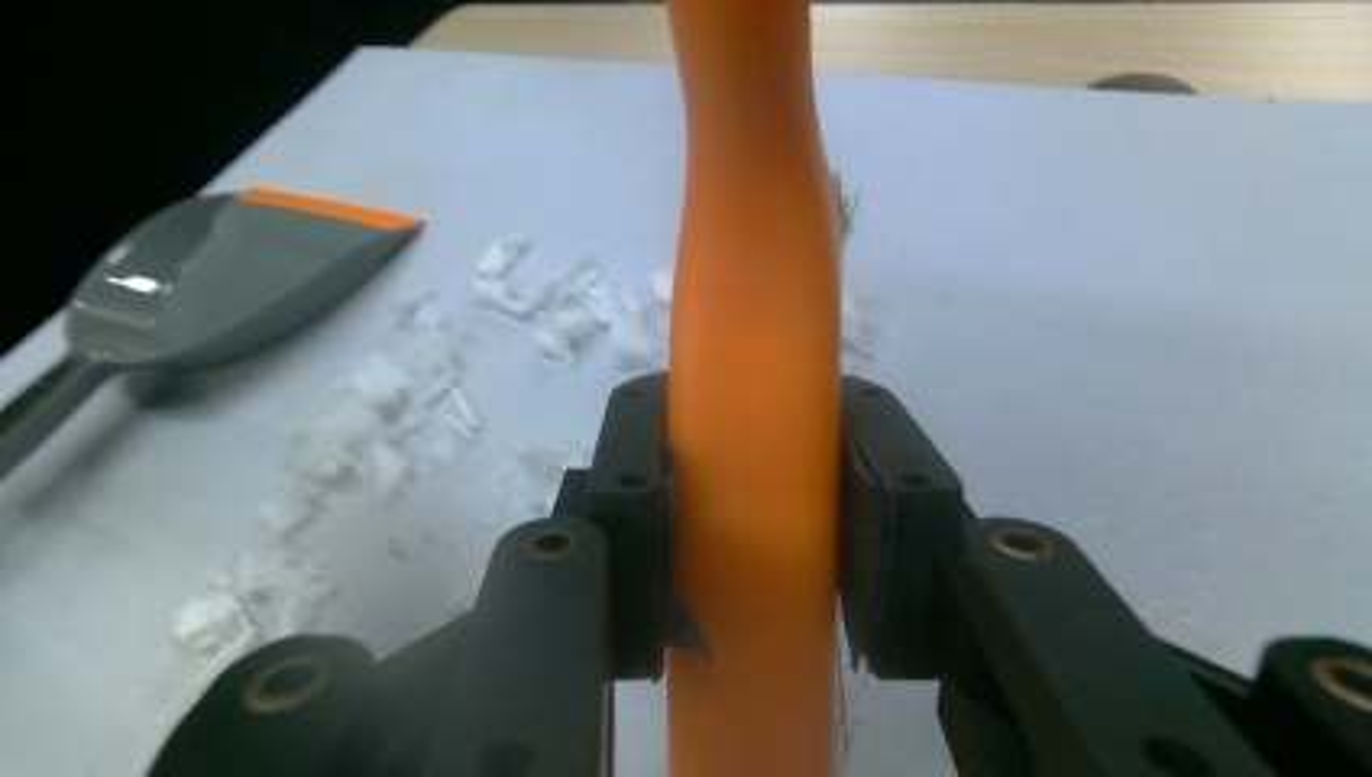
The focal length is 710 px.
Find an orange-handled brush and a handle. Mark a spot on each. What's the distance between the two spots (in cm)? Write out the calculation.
Orange-handled brush: pixel (755, 309), depth ~ 8.4 cm
Handle: pixel (40, 409), depth ~ 32.9 cm
Difference across the image ~ 31.2 cm
Depth difference = 32.9 - 8.4 = 24.5 cm
Distance = sqrt(difference across the image**2 + depth difference**2) = sqrt(31.2**2 + 24.5**2) = 39.7 cm
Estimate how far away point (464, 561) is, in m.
0.253
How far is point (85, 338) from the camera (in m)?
0.358
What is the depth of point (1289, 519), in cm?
18.8
